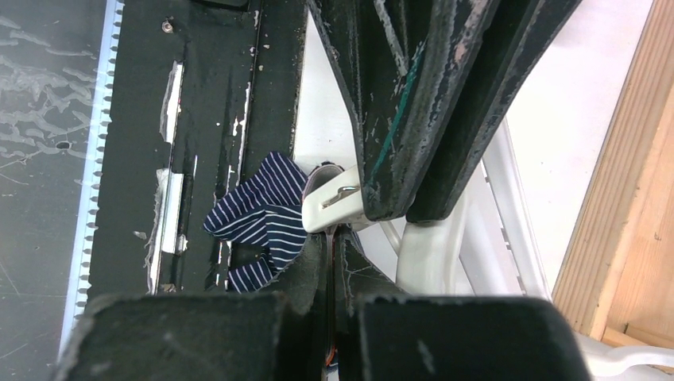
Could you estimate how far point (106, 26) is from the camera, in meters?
Point (106, 26) sits about 0.292 m away.

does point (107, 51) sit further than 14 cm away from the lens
Yep

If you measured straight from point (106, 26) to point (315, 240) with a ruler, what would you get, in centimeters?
It comes to 30.2 cm.

